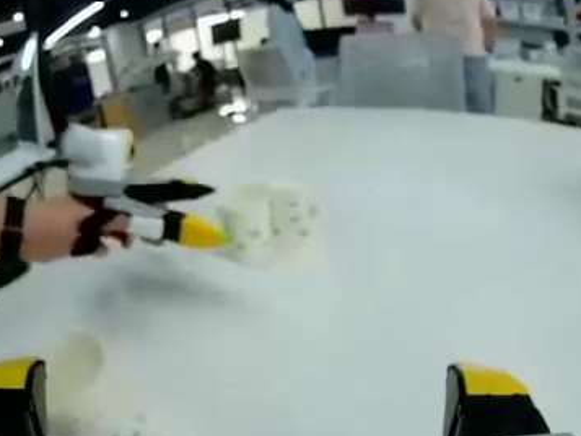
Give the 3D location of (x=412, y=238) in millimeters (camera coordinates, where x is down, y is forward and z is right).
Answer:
(26, 425, 157)

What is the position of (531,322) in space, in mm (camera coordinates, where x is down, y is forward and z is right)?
(101, 268, 241)

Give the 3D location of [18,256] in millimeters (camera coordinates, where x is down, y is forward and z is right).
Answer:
(38, 256, -259)

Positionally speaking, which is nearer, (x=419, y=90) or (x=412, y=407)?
(x=412, y=407)

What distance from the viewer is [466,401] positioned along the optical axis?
0.261ft

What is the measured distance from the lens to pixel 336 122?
97.7cm

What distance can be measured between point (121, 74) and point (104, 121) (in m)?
0.88

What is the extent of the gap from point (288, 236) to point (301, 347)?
173 millimetres

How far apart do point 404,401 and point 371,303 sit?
4.63 inches

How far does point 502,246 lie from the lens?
0.38 meters

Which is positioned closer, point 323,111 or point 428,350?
point 428,350

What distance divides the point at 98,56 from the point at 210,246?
18.937ft

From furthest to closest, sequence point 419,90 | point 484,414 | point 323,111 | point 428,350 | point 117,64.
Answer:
point 117,64 > point 323,111 > point 419,90 > point 428,350 > point 484,414

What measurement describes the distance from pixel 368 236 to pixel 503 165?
383 millimetres

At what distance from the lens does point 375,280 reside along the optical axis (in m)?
0.37

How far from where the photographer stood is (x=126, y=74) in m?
4.74

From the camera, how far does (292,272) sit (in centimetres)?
39.7

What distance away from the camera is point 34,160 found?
51.5 cm

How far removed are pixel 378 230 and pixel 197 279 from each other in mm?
241

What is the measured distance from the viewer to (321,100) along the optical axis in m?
2.16

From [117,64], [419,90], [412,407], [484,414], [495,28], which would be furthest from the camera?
[117,64]

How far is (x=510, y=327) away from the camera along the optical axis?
0.27m
